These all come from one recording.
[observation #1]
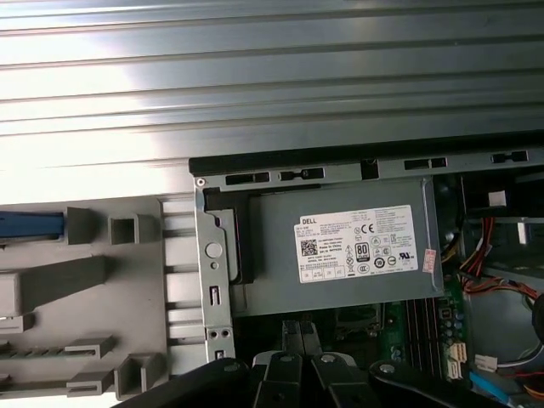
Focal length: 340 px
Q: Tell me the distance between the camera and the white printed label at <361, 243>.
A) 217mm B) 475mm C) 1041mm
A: A)
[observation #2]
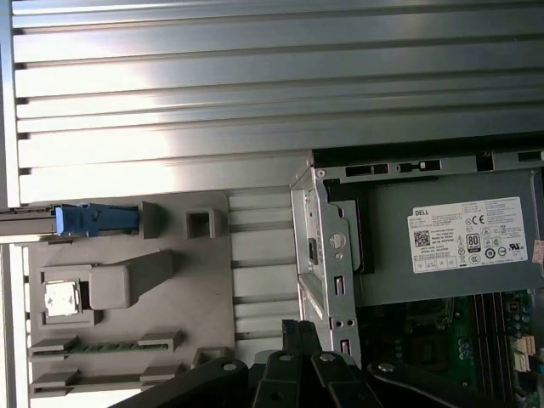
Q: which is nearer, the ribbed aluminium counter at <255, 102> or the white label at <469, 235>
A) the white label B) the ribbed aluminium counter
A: A)
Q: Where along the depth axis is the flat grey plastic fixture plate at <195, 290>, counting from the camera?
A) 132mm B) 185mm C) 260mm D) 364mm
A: D)
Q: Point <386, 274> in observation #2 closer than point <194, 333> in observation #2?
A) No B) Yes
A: B)
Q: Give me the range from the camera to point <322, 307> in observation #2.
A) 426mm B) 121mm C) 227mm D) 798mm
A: C)
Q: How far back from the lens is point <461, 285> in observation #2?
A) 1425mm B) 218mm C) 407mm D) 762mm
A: B)
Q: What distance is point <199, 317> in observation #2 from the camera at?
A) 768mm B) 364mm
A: B)
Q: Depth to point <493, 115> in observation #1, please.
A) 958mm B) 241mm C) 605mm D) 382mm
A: D)
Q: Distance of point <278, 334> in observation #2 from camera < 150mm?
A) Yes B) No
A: B)
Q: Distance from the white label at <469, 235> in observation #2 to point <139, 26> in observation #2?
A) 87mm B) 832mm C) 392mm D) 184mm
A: C)
